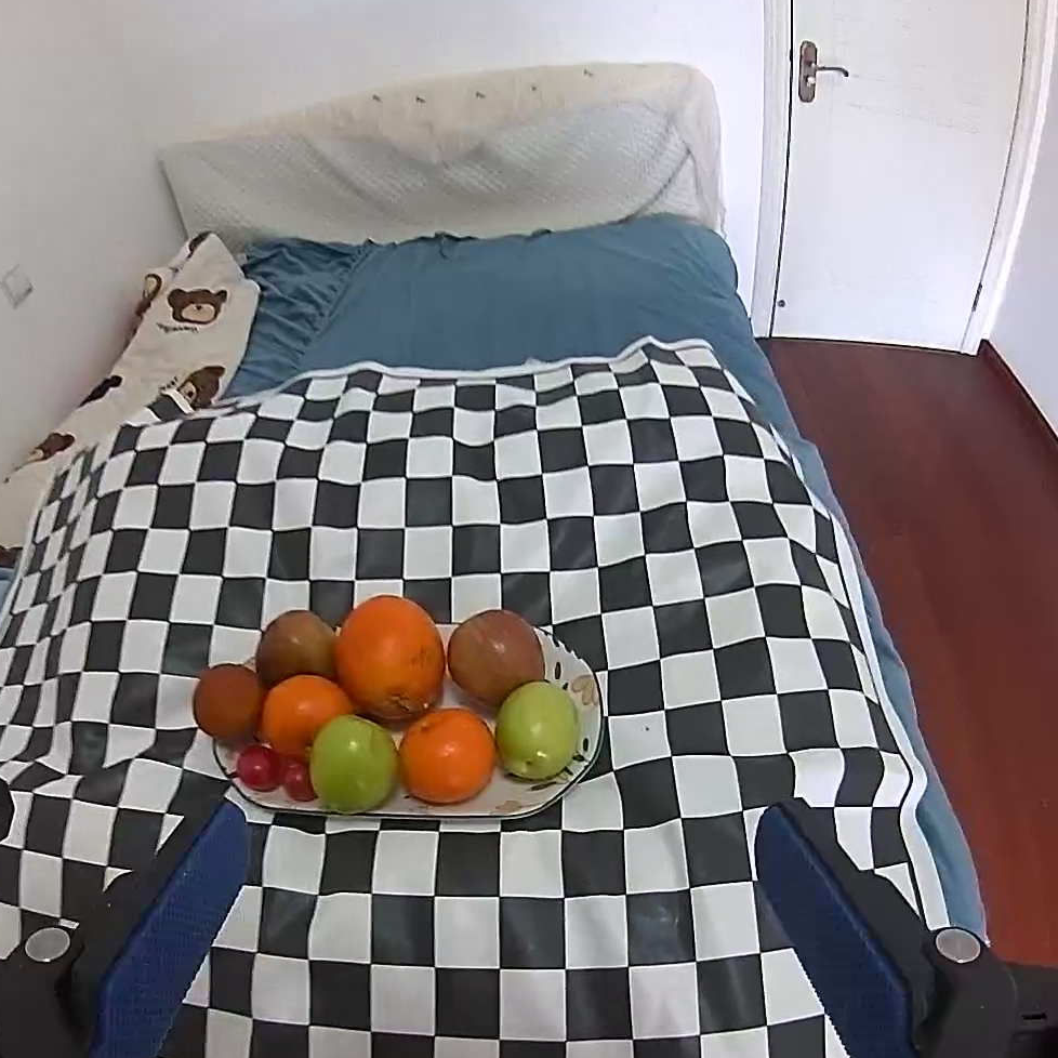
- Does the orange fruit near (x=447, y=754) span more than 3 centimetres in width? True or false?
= true
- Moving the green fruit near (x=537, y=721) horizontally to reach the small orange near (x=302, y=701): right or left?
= left
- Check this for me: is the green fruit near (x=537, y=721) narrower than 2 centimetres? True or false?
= false
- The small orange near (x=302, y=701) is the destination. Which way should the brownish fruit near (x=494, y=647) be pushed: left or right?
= left
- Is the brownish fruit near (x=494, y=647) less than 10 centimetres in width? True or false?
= true
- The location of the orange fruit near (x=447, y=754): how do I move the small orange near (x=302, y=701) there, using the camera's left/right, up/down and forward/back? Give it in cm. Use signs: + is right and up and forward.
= [9.6, -2.8, -2.2]
